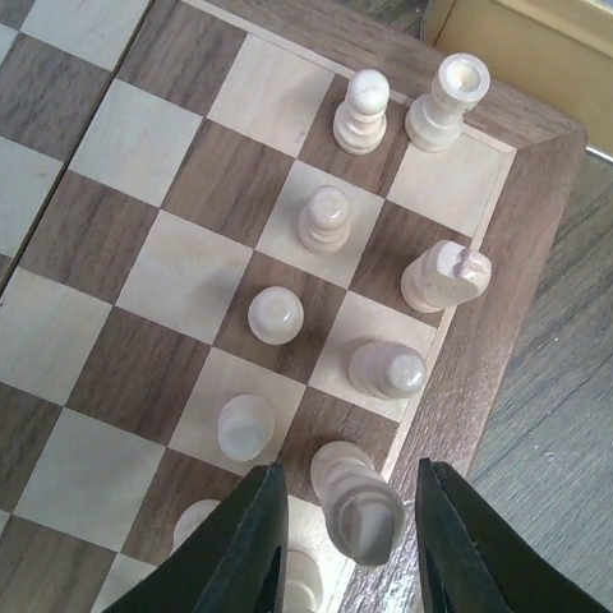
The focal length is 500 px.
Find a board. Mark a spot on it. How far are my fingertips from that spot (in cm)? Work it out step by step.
Where the fingertips would meet: pixel (353, 493), depth ≈ 9.5 cm
Board: pixel (77, 428), depth ≈ 13.6 cm
Ahead = object depth − fingertip depth = 13.6 − 9.5 = 4.1 cm
Right of the fingertips ≈ -7.6 cm
Down from the fingertips ≈ -0.2 cm
Total distance = √(ahead² + right² + down²) = √(4.1² + (-7.6)² + (-0.2)²) = 8.6 cm
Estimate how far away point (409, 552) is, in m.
0.146
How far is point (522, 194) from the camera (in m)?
0.160
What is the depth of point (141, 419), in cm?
13.9
